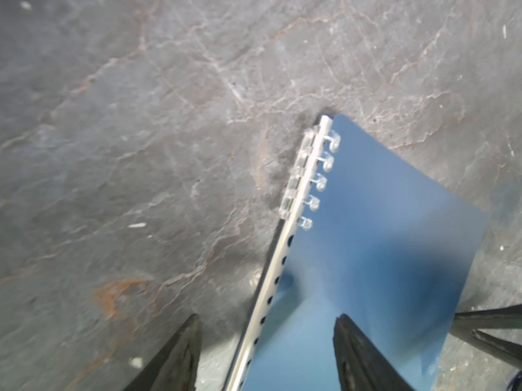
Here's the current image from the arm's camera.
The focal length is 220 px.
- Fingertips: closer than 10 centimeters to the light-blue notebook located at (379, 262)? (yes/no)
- Yes
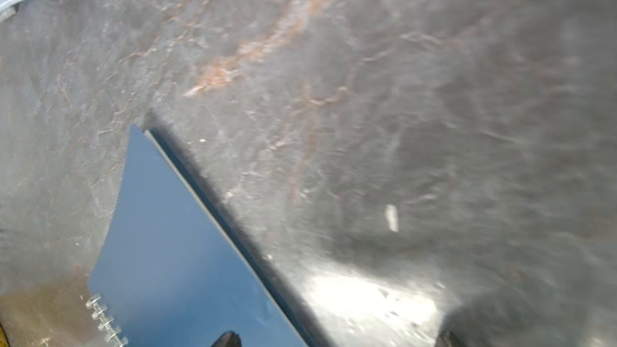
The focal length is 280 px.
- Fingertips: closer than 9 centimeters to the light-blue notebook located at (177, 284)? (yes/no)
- No
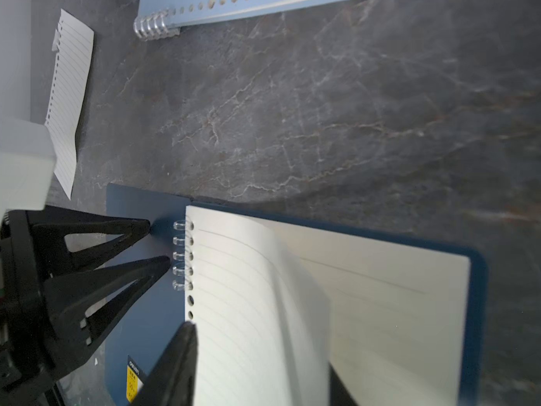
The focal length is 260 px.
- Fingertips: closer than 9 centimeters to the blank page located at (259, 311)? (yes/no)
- Yes
